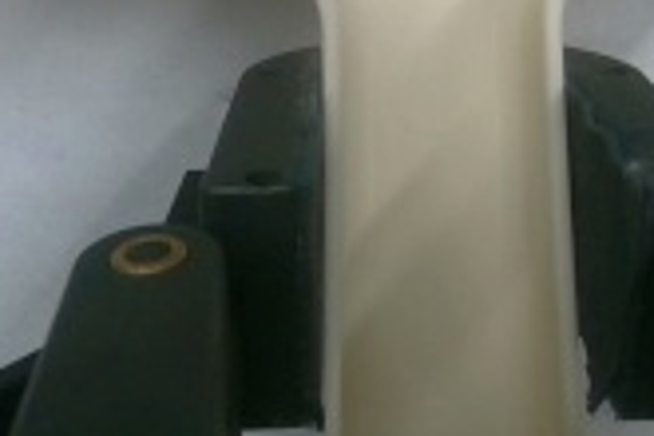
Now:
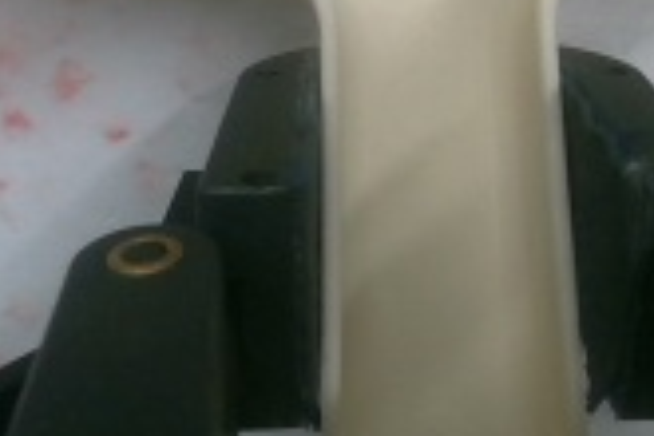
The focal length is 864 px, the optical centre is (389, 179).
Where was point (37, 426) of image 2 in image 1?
on the gripper
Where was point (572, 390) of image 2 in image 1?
on the gripper
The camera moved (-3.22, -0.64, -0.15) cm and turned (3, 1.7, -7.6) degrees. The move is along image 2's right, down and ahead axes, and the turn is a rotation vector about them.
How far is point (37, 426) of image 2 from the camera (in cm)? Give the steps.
Same point in image 1: it moves with the camera, so can't triangulate
Estimated depth ≈ 4.3 cm
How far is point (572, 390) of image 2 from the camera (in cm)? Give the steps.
Same point in image 1: it moves with the camera, so can't triangulate
Estimated depth ≈ 8.2 cm
